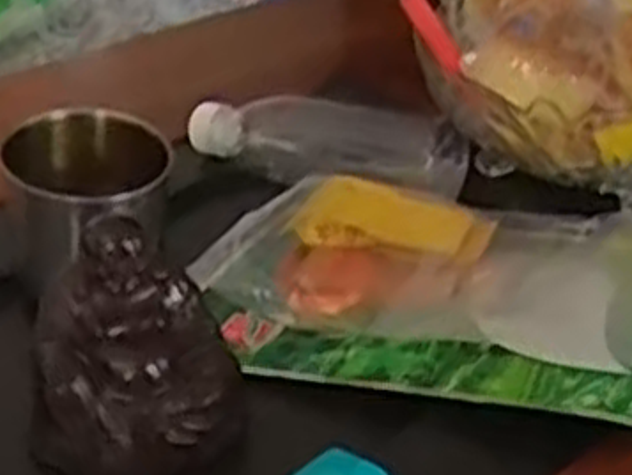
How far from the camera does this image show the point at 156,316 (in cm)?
55.5

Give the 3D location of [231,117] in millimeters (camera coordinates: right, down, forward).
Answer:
(-54, -76, 794)

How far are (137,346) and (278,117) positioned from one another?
0.900 ft

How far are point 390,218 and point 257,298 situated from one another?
10.1 cm

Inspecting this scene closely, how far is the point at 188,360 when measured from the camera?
55.0cm

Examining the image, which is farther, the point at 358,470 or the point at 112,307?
the point at 112,307

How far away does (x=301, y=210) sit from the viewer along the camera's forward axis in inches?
27.59

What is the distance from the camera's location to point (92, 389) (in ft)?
1.752

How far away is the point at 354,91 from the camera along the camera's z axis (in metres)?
1.624

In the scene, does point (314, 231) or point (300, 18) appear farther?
point (300, 18)

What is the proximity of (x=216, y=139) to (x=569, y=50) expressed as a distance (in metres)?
0.243

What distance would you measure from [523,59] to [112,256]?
250mm

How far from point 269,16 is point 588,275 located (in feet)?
3.333

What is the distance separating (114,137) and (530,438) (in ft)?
0.936

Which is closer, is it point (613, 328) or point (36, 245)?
point (613, 328)

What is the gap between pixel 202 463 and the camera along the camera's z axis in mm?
535

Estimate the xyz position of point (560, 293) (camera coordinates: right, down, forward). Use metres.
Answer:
(0.119, 0.027, 0.596)

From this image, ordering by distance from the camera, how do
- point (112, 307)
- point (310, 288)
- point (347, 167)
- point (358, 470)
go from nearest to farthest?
point (358, 470)
point (112, 307)
point (310, 288)
point (347, 167)

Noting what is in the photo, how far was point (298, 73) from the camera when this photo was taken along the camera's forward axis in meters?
1.579

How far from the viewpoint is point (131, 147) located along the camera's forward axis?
677 mm

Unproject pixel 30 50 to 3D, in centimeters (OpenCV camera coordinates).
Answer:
(-34.3, -22.4, 152.1)

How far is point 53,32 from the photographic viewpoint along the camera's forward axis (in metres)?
1.519

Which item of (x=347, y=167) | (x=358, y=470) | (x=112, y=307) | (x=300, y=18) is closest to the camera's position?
(x=358, y=470)
